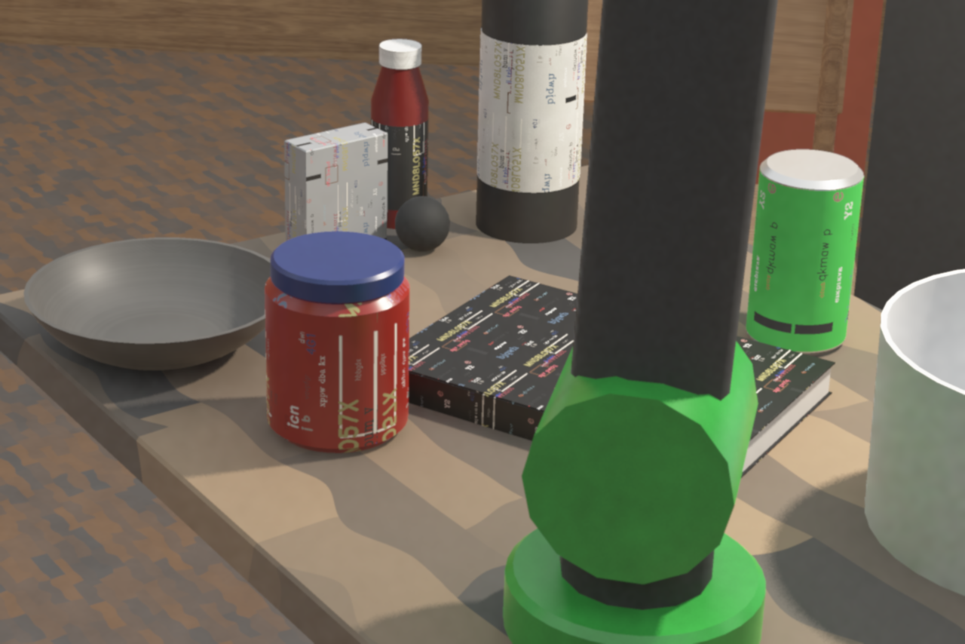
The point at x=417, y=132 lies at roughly 5 ft from the camera.
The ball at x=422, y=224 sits 5 ft from the camera.
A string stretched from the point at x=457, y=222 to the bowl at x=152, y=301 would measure 1 ft.
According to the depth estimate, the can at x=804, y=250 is 4 ft from the camera.
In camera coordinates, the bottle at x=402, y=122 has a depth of 5 ft.
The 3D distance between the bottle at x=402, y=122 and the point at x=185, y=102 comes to 10 ft.
